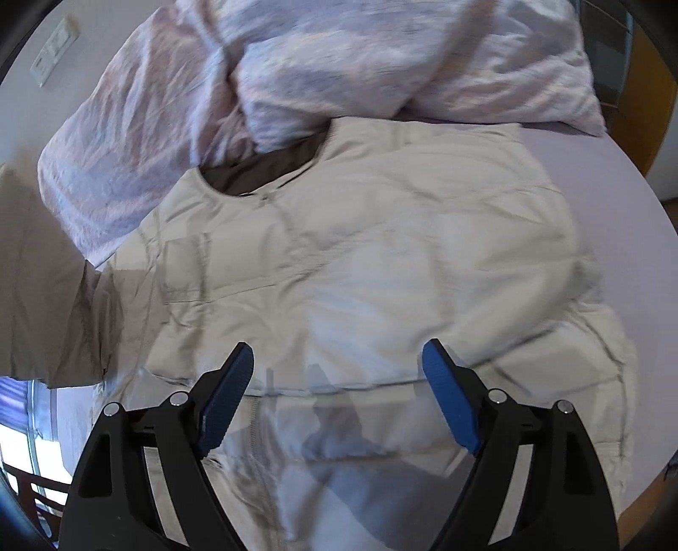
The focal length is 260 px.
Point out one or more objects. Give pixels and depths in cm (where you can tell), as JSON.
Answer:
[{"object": "window", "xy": [21, 424]}, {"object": "cream quilted jacket", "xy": [360, 254], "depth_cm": 15.8}, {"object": "pale lilac bed sheet", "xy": [627, 204]}, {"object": "wall switch plate", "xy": [55, 51]}, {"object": "crumpled lilac-white duvet", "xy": [339, 64], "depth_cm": 20.3}]

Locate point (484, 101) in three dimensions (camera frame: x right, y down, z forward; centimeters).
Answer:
(17.1, -21.0, 22.2)

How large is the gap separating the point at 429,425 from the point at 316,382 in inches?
2.64

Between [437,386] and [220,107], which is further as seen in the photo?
[220,107]

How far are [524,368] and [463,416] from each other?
9.0cm

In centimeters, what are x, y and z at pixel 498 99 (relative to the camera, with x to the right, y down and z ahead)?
(18.9, -21.3, 21.5)

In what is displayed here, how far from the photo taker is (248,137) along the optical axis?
0.886 feet

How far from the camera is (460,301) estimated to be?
0.123m

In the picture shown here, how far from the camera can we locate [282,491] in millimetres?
120

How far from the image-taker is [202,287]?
0.193 meters

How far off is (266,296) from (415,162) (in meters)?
0.153

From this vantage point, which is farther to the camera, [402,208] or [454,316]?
[402,208]

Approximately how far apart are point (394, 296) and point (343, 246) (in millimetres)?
51

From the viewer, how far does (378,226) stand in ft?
0.545

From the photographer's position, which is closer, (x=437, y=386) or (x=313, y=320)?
(x=437, y=386)

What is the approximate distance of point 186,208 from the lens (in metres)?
0.250

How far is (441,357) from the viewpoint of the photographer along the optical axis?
0.091 m

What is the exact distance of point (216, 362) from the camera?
154mm
